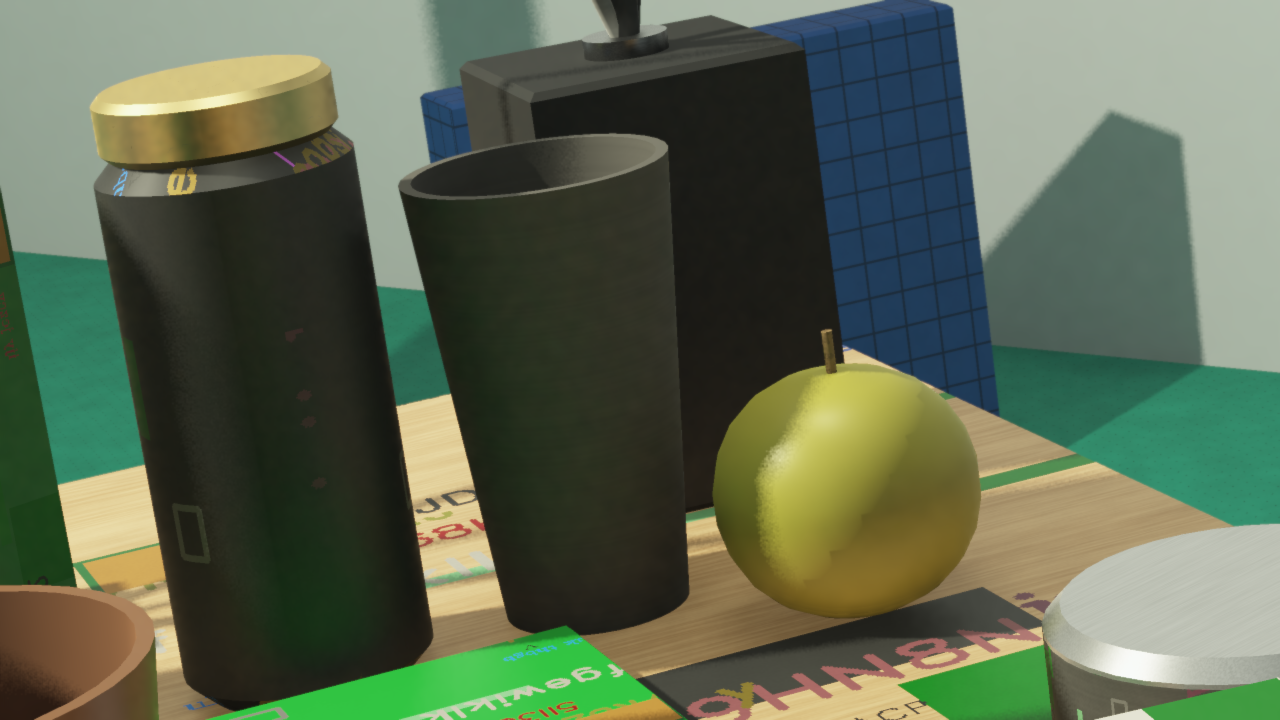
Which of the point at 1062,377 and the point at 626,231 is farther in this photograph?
the point at 1062,377

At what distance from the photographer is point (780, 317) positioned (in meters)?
0.875

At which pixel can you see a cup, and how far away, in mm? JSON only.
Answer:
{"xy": [563, 368], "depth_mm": 774}

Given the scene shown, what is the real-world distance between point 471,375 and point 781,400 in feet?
0.245

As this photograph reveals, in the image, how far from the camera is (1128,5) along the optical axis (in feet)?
11.321

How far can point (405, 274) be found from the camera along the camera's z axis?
4.367 metres

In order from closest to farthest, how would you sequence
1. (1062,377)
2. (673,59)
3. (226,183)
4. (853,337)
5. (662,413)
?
(226,183)
(662,413)
(673,59)
(853,337)
(1062,377)

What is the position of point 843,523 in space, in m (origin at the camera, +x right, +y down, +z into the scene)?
(0.046, 0.037, 0.753)

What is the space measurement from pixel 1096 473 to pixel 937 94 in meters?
2.266

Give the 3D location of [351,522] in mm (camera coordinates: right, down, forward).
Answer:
(-66, 37, 761)

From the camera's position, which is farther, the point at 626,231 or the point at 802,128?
the point at 802,128

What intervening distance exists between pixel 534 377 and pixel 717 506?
5.3cm

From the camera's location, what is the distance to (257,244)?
739mm

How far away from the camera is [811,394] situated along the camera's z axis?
0.766m

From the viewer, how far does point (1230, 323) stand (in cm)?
347.6

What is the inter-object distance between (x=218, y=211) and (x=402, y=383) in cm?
317.3

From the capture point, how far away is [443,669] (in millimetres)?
755

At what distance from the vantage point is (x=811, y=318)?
0.878m
